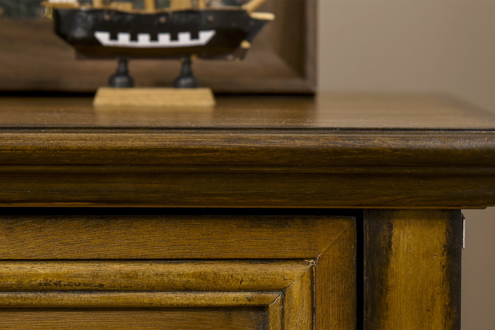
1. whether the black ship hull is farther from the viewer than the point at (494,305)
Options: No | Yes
No
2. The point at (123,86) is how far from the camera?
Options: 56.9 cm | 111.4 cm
56.9 cm
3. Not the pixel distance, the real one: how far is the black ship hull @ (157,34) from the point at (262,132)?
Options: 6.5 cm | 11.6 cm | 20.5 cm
20.5 cm
